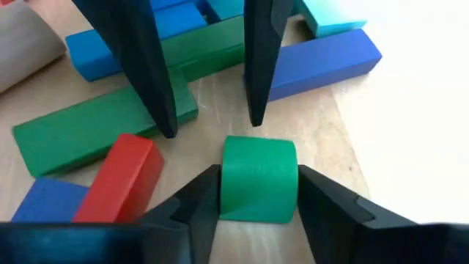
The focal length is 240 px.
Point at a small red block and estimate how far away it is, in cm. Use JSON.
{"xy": [119, 193], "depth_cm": 8.2}
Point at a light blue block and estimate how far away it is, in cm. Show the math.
Position in the image: (333, 18)
Edge pixels: (305, 19), (365, 19)
Apparent span = 365 - 305 = 60 px
True span ≈ 3.4 cm
Distance = focal length * true span / apparent span = 240 * 3.4 / 60 = 13.6 cm
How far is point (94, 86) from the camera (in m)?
0.126
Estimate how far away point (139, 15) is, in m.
0.080
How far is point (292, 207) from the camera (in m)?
0.093
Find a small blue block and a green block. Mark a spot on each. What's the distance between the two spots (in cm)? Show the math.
Small blue block: at (321, 61), depth ≈ 12.6 cm
Green block: at (259, 167), depth ≈ 9.2 cm
Gap in the image plane ≈ 6.3 cm
Depth gap = 12.6 - 9.2 = 3.4 cm
Total distance = sqrt(gap in the image plane^2 + depth gap^2) = sqrt(6.3^2 + 3.4^2) = 7.2 cm
